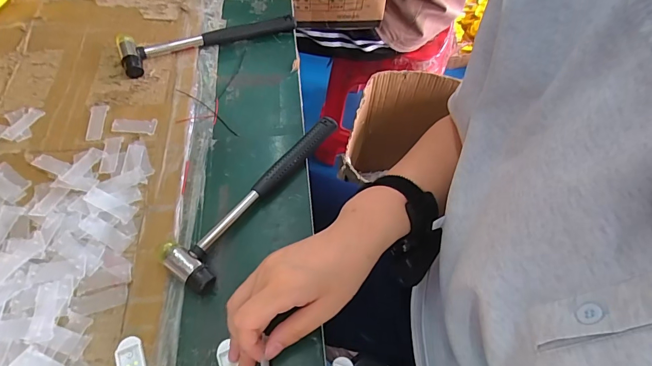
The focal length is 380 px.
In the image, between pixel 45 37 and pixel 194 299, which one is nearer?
pixel 194 299

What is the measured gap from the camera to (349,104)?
1399mm

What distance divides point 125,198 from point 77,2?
0.362 m

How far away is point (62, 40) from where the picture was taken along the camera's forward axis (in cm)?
51.4

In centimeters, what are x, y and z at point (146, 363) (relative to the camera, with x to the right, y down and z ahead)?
(-14.9, 14.9, 31.2)

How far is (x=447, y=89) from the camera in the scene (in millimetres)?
885

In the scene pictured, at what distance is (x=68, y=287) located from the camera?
13.07 inches

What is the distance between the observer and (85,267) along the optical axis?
339 millimetres

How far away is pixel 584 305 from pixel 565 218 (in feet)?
0.162

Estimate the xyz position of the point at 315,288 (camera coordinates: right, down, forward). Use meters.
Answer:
(-0.008, 0.079, 0.281)

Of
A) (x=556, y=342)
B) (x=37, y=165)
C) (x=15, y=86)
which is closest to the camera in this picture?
(x=556, y=342)

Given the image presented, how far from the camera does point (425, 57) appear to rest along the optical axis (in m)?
0.927

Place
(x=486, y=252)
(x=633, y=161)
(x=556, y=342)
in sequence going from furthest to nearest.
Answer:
1. (x=486, y=252)
2. (x=556, y=342)
3. (x=633, y=161)

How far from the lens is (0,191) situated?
15.08 inches

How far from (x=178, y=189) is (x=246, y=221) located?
0.085 m

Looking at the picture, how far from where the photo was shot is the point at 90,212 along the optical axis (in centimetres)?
36.9

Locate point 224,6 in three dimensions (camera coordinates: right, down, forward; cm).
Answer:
(-15.6, -27.1, 57.8)

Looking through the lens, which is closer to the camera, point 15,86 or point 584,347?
point 584,347

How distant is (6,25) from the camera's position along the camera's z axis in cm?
52.9

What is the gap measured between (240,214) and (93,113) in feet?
0.753

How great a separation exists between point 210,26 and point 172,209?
298mm

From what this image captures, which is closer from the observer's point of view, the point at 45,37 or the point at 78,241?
the point at 78,241

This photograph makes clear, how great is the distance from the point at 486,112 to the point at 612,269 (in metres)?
0.147
